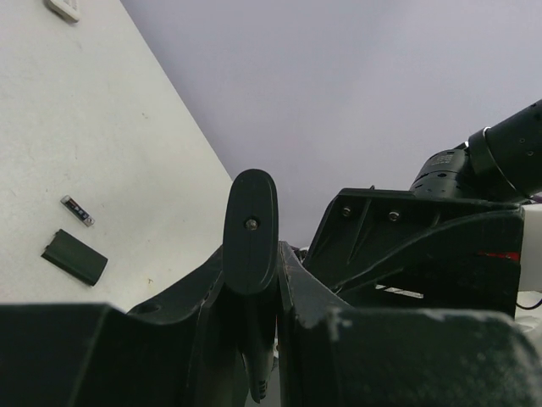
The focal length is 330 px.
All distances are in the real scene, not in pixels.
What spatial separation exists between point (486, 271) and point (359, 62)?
24.89 inches

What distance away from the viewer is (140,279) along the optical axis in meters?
0.43

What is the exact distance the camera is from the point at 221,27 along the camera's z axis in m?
0.72

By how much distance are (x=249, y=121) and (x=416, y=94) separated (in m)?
0.38

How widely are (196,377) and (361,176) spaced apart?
2.588 feet

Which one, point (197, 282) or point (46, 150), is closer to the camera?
point (197, 282)

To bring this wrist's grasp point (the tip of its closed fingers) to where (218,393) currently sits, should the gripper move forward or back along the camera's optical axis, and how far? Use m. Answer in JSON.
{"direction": "back", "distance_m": 0.068}

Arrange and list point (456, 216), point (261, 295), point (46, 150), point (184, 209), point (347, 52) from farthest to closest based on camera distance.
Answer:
1. point (347, 52)
2. point (184, 209)
3. point (46, 150)
4. point (456, 216)
5. point (261, 295)

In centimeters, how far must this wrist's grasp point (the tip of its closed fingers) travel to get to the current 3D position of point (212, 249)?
48.0

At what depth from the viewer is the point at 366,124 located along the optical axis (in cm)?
75.7

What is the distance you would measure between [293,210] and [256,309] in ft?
2.57

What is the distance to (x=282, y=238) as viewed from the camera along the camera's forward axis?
90.2 cm

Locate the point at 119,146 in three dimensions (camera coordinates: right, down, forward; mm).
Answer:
(-229, -93, 507)

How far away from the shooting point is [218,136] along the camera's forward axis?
0.82 m

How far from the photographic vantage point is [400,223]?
0.20 meters

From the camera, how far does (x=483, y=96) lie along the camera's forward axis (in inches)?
27.67

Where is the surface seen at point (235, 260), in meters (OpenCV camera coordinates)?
(-0.008, 0.013, 0.082)

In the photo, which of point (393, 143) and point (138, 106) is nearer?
point (138, 106)

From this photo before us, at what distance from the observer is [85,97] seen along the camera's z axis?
48.5 cm

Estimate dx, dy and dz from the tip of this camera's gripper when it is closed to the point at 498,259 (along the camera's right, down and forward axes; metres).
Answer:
(0.129, 0.011, 0.029)

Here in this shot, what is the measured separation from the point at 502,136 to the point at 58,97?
1.634ft

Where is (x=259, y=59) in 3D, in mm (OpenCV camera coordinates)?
(-22, -327, 736)

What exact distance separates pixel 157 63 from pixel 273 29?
266mm

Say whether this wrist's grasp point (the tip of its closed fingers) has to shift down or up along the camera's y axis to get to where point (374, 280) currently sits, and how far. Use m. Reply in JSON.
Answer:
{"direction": "down", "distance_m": 0.021}

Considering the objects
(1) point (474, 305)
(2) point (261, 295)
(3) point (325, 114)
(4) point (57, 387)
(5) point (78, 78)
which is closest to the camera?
(4) point (57, 387)

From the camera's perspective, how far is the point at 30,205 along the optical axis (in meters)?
0.34

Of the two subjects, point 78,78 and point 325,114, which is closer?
point 78,78
